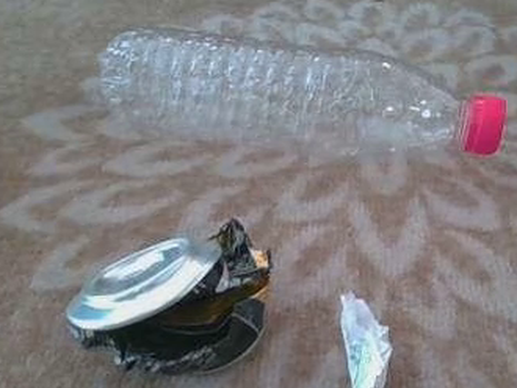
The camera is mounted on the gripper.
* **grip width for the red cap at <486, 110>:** 2.0 cm
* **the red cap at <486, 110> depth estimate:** 33.1 cm
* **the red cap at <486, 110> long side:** 3.1 cm
